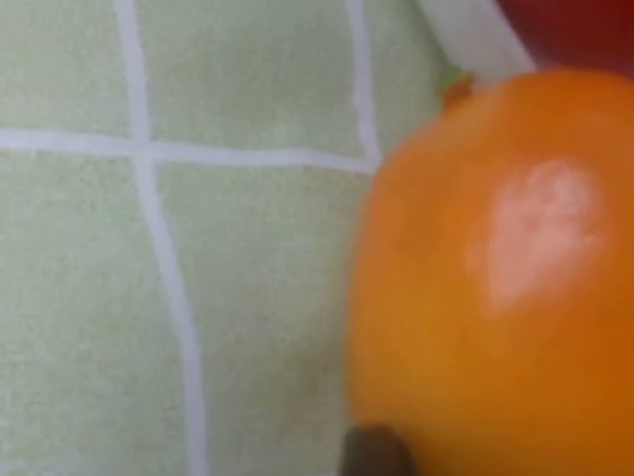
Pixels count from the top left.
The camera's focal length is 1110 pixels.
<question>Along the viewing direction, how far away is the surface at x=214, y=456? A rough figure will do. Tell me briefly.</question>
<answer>Depth: 15 centimeters.</answer>
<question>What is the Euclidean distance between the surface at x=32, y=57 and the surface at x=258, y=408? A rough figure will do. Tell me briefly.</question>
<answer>About 6 centimeters, straight-line.</answer>
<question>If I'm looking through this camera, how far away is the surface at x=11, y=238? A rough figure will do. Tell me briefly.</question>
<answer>Somewhere near 15 centimeters.</answer>
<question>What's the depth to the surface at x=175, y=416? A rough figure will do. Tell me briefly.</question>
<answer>About 15 centimeters.</answer>
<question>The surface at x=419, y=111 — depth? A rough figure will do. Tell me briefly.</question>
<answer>20 centimeters.</answer>
